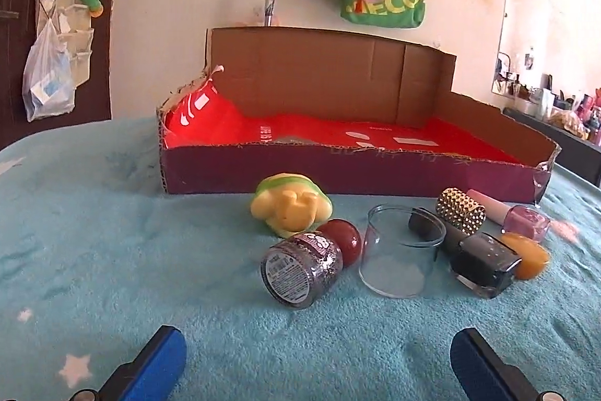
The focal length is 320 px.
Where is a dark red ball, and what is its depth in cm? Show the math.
Location: (340, 231)
Edge pixels: (330, 220), (358, 258)
Span in pixels = sqrt((358 - 330)**2 + (258 - 220)**2) = 47 px
True span ~ 2.5 cm
Distance = focal length * true span / span in pixels = 320 * 2.5 / 47 = 17.0 cm
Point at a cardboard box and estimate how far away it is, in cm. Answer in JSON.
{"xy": [358, 113], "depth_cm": 46.2}
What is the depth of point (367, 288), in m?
0.156
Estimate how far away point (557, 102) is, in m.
1.171
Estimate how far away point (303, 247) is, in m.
0.137
